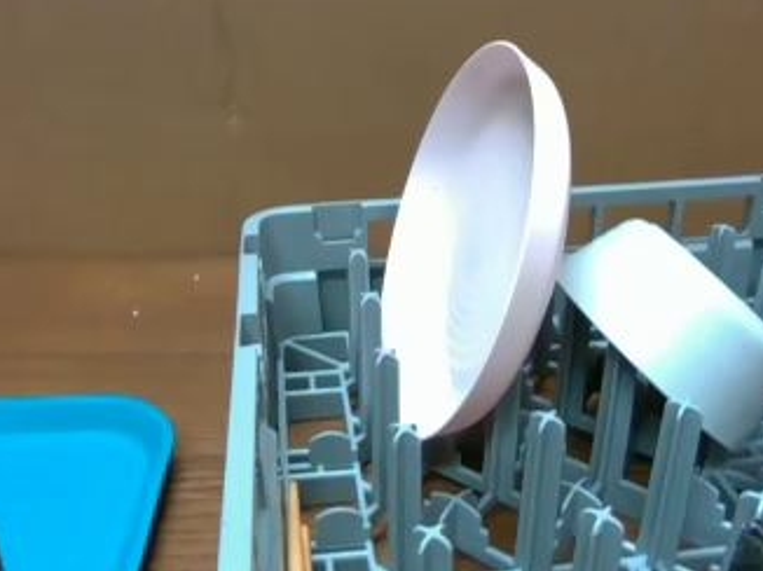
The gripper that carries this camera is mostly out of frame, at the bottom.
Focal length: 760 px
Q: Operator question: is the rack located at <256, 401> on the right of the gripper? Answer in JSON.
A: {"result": false}
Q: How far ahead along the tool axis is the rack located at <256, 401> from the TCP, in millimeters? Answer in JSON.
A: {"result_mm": 158}
